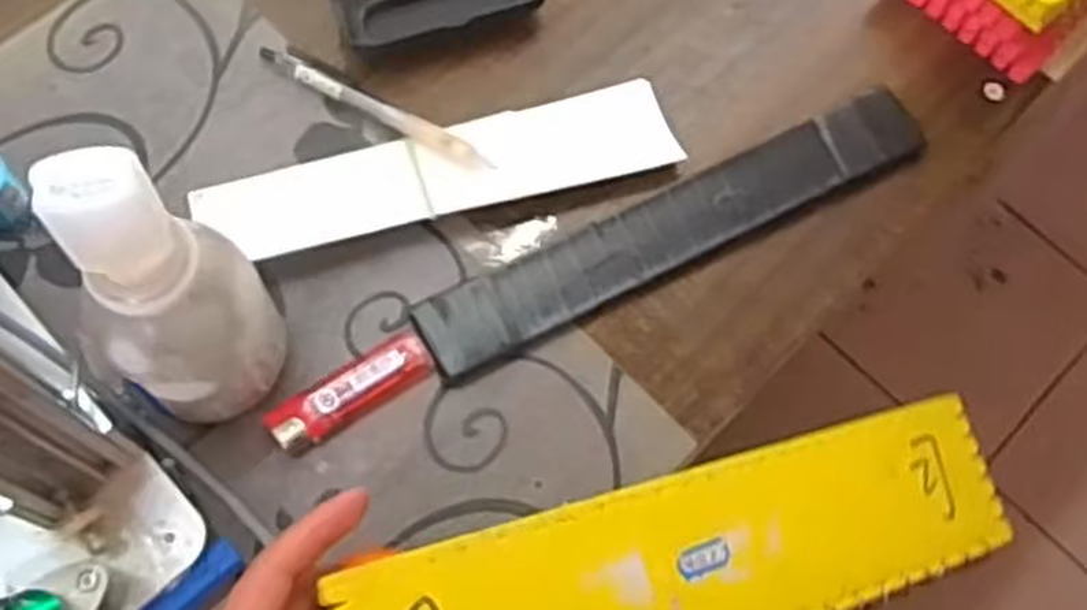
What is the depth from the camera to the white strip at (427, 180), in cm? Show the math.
Edges: (205, 226), (662, 113)
True size parallel to the image plane ≈ 23.8 cm
Apparent size = √((662 - 205)² + (226 - 113)²) = 471 px
Focal length ≈ 1030 px
Depth = focal length · true size / apparent size = 1030 · 23.8 / 471 = 52.0 cm
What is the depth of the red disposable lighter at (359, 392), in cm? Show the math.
Edges: (274, 439), (426, 348)
True size parallel to the image plane ≈ 8.4 cm
Apparent size = √((426 - 274)² + (439 - 348)²) = 177 px
Depth = focal length · true size / apparent size = 1030 · 8.4 / 177 = 48.9 cm
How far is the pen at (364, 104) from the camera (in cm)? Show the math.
Edges: (260, 48), (490, 166)
True size parallel to the image plane ≈ 13.4 cm
Apparent size = √((490 - 260)² + (166 - 48)²) = 259 px
Depth = focal length · true size / apparent size = 1030 · 13.4 / 259 = 53.3 cm
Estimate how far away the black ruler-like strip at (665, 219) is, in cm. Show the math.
Edges: (426, 346), (908, 110)
True size parallel to the image plane ≈ 27.1 cm
Apparent size = √((908 - 426)² + (346 - 110)²) = 537 px
Depth = focal length · true size / apparent size = 1030 · 27.1 / 537 = 52.0 cm
